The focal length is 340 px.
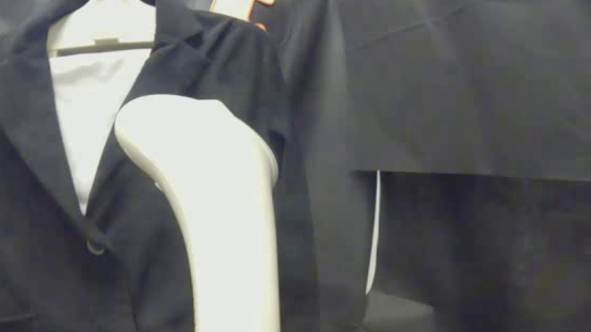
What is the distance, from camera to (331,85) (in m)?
0.942

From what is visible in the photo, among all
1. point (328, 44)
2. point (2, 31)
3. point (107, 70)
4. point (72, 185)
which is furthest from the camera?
point (328, 44)

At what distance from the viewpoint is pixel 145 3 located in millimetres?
356

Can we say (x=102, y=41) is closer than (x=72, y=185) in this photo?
No

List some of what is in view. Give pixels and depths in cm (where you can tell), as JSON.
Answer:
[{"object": "dark jacket", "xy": [32, 246], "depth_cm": 25.3}, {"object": "white hanger", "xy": [107, 16]}, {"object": "white shirt", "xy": [91, 107], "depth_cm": 30.5}, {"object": "garment steamer", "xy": [219, 246], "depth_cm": 11.5}]

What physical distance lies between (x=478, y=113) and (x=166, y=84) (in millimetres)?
531

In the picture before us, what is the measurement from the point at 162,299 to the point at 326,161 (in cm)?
68.8

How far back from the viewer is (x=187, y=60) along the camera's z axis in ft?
1.109

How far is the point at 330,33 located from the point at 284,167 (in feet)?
2.399

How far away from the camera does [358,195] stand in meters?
0.948

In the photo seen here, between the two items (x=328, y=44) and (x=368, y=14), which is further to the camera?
(x=328, y=44)

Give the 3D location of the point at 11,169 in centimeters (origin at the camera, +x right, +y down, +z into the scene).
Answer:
(-27.6, -0.7, 25.3)

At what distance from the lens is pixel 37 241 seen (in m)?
0.256

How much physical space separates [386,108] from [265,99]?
1.655 feet

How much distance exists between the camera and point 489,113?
54.4 cm

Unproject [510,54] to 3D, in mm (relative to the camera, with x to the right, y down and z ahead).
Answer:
(381, -233, 478)

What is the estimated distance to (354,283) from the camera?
941 millimetres

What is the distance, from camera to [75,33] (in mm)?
316
